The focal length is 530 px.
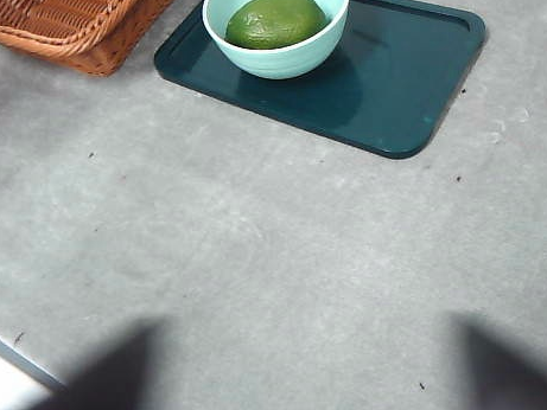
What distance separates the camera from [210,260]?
0.39 metres

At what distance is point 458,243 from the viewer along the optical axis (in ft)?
1.16

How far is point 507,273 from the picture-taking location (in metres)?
0.34

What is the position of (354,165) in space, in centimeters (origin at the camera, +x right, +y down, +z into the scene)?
(6.1, -3.0, 40.3)

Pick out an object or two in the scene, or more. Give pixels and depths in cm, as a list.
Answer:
- tray [404, 72]: 43.6 cm
- avocado [274, 20]: 42.9 cm
- bowl [286, 63]: 41.5 cm

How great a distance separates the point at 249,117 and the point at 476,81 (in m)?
0.19

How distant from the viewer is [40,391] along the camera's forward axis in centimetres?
35.9

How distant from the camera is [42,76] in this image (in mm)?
526

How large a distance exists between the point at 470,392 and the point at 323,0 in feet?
1.35

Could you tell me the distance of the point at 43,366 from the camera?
36.8cm

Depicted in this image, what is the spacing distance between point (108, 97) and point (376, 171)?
0.26 meters

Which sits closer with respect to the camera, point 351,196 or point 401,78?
point 351,196

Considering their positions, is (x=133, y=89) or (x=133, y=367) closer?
(x=133, y=367)

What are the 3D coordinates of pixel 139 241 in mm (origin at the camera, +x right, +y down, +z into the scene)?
(-99, 27, 405)

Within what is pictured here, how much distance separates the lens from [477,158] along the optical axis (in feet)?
1.26

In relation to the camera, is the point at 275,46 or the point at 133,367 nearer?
the point at 133,367

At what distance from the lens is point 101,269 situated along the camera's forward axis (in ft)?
1.31

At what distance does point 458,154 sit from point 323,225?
11.5cm
